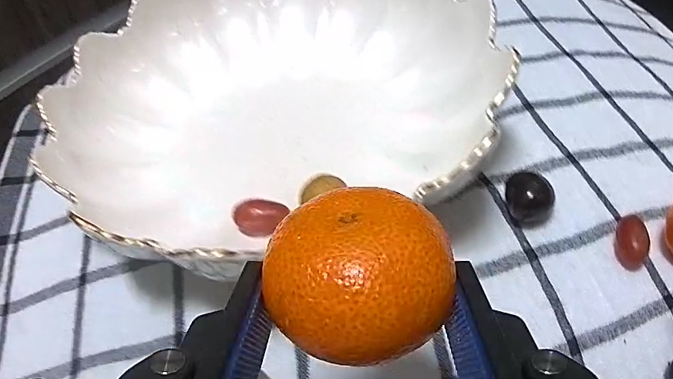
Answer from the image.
Who is nearer to the camera, the red grape at pixel (257, 214) or the large mandarin at pixel (359, 275)?
the large mandarin
For a two-finger grasp, how wide is the large mandarin at pixel (359, 275)? (Unit: inches)
2 inches
As seen in the photo, which lies farther from the camera: the white scalloped bowl at pixel (147, 59) or the dark grape at pixel (529, 196)?
the white scalloped bowl
Work out how far the large mandarin at pixel (359, 275) is from the red grape at pixel (257, 214). (Unit: inches)
6 inches
